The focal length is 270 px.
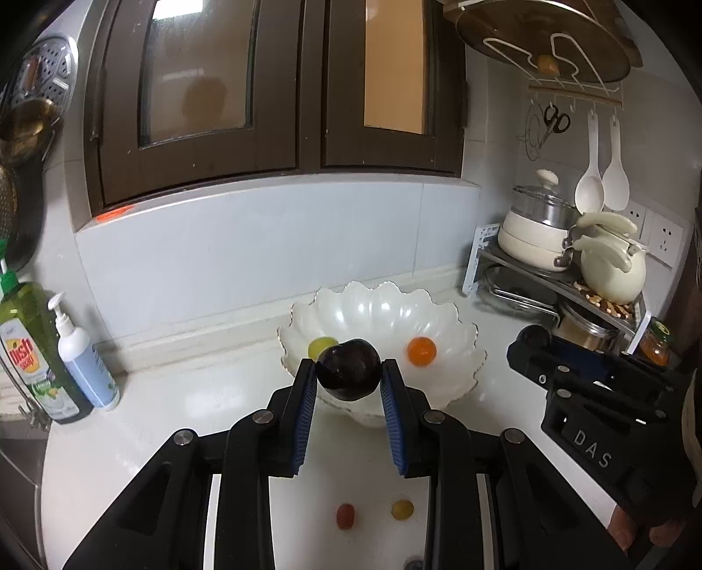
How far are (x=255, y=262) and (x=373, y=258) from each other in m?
0.211

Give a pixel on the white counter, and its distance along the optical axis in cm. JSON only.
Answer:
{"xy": [176, 408], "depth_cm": 30.0}

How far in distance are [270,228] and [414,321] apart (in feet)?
0.913

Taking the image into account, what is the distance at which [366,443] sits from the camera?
0.286 m

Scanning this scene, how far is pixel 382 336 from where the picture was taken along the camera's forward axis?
17.69 inches

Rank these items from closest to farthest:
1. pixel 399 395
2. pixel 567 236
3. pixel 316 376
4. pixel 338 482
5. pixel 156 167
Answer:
pixel 399 395 → pixel 316 376 → pixel 338 482 → pixel 156 167 → pixel 567 236

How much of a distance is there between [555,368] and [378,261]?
1.344 feet

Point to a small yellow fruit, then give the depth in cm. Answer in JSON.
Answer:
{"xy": [401, 510], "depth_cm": 19.8}

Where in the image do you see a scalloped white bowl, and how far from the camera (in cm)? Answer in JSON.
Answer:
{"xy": [456, 325], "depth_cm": 40.1}

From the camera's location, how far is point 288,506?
21.2cm

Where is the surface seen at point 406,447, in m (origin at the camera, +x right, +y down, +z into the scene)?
(0.016, 0.041, 0.065)

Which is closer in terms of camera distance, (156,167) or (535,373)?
(535,373)

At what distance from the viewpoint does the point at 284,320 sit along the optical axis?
0.445 metres

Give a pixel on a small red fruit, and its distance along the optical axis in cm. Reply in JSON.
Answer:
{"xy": [345, 516], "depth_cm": 19.7}

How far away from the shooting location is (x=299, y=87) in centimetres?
34.0

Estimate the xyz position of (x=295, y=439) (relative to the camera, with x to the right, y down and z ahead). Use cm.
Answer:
(-1.5, 4.0, 6.9)

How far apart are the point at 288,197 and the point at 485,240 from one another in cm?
41.0

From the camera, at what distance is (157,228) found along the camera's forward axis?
0.961 ft

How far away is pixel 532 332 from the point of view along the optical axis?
0.142 meters

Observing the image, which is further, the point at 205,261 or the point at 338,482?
the point at 205,261

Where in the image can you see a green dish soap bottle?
(31, 351)

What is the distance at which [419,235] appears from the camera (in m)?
0.515

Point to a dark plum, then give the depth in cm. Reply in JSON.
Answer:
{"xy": [349, 369], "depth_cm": 11.1}
